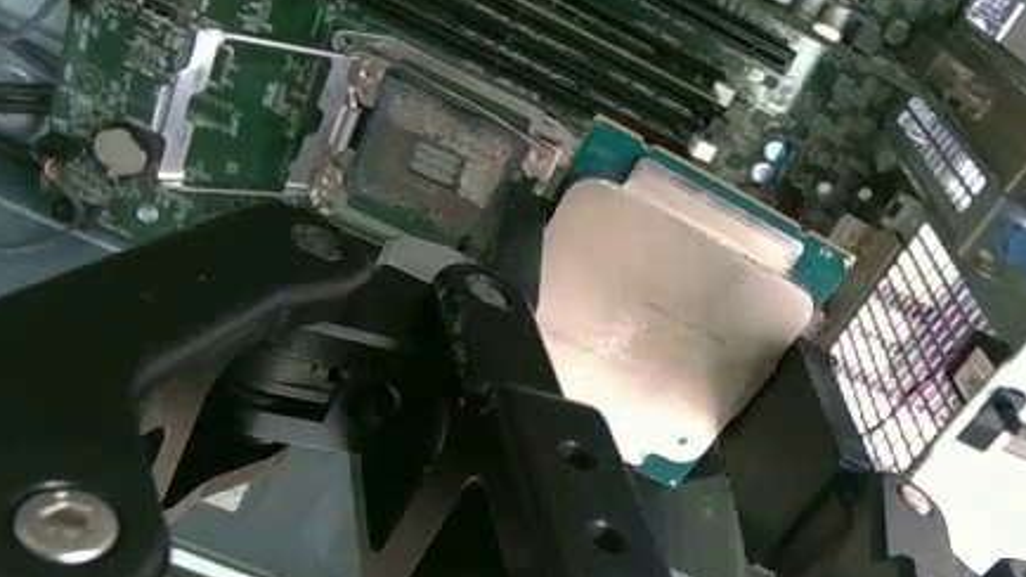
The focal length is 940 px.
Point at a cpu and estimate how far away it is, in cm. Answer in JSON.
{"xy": [677, 325], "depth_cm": 14.5}
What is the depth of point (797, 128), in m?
0.354
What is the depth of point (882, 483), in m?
0.118
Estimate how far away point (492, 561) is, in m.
0.080
